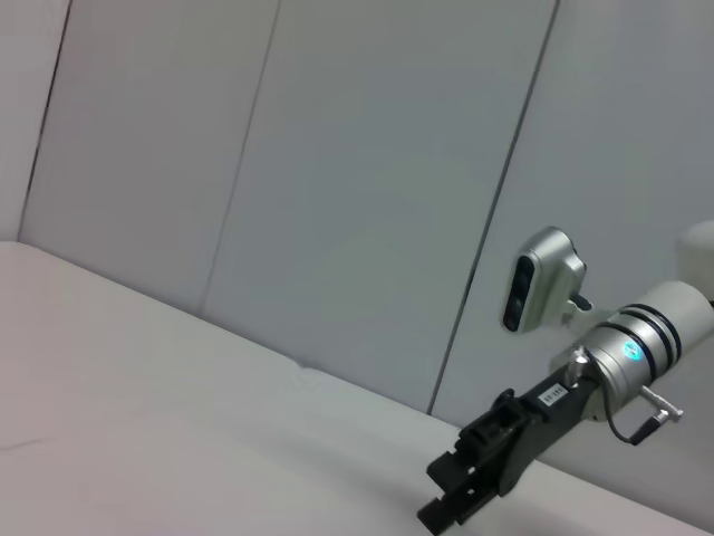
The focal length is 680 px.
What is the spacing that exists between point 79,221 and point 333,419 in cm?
58.1

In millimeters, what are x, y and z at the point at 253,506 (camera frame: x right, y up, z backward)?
(-73, -179, -522)

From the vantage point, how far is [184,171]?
3.320ft

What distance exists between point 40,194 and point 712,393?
100.0 cm

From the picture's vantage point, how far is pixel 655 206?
77.1 cm

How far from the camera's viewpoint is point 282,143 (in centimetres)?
94.8

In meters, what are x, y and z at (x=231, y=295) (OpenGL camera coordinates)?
(-0.172, -0.033, -0.990)

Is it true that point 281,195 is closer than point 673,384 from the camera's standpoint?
No

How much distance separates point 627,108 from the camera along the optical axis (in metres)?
0.781

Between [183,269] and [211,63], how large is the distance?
30.4cm

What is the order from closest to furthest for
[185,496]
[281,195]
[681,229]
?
[185,496] → [681,229] → [281,195]

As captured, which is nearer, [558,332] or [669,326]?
[669,326]

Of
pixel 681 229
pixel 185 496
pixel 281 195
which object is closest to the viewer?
pixel 185 496

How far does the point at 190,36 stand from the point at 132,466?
683mm

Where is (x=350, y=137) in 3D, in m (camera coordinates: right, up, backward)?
(0.002, 0.180, -0.908)

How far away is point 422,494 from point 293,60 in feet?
1.970

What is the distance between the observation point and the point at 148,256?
41.13 inches

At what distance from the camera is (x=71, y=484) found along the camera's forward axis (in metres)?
0.480

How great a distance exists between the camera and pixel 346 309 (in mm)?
918

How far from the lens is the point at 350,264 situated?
91.4 cm

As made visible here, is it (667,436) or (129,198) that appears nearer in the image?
(667,436)

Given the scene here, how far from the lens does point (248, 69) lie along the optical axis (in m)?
0.965

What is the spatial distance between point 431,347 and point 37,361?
45.7 centimetres
